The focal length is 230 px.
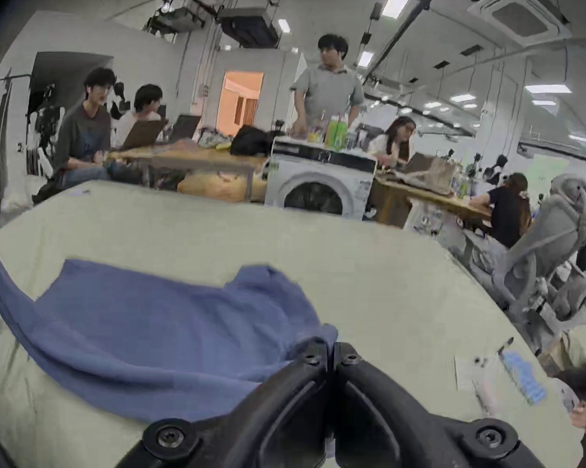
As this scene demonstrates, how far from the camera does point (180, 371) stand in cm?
27.3

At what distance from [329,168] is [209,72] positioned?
6.032 m

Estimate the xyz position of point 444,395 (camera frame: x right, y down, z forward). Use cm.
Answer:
(24.7, 27.5, 25.8)

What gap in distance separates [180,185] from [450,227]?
13.095ft

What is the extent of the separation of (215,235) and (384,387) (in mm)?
666

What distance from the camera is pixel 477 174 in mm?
3591

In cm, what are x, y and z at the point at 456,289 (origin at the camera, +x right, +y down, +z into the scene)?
(49.9, 17.1, 56.0)

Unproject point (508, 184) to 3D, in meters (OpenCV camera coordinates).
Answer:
(1.385, -0.363, 1.008)

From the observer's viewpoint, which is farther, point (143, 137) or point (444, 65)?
point (444, 65)

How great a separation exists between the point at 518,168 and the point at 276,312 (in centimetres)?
734.4

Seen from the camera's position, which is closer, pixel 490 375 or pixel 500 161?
pixel 490 375

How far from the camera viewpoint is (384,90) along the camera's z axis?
20.799 feet

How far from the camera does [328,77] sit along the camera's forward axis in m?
1.470

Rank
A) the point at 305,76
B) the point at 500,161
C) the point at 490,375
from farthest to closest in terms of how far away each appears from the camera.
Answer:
the point at 500,161, the point at 305,76, the point at 490,375

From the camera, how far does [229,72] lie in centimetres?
501.4

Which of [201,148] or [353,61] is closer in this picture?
[201,148]

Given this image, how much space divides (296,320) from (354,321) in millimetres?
123

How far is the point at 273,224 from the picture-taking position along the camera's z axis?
0.816 meters

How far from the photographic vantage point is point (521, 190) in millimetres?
925

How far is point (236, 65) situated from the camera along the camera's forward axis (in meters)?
4.921

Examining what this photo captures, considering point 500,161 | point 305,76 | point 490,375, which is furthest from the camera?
point 500,161

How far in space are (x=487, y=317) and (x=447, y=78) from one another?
8.591 m

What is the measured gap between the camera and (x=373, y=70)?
577.1 centimetres
